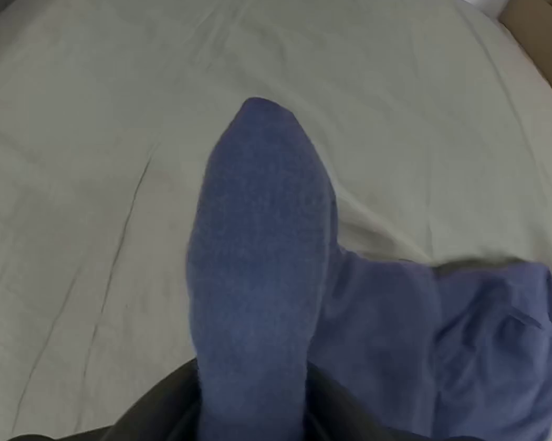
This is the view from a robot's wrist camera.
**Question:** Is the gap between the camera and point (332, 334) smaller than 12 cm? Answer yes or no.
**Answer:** No.

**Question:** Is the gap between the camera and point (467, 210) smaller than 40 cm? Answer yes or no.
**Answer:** Yes.

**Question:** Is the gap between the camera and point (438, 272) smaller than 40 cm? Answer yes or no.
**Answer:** Yes.

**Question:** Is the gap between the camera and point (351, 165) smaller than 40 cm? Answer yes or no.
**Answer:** Yes.

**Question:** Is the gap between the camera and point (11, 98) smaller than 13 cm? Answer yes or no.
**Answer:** No.

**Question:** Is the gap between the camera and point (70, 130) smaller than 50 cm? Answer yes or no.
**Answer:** Yes.

